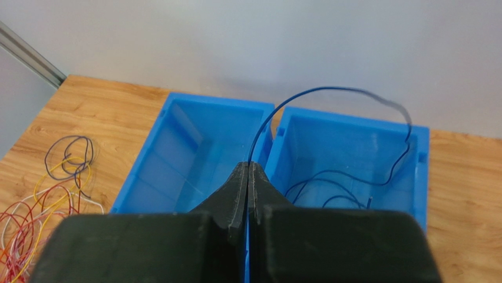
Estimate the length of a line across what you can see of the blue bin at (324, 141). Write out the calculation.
Physical size ≈ 15.0 cm
Edge pixels: (270, 154), (427, 179)
Size in the image = √((427 - 270)² + (179 - 154)²) = 159 px
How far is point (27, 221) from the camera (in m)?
0.432
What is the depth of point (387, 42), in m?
0.274
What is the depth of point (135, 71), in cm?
50.1
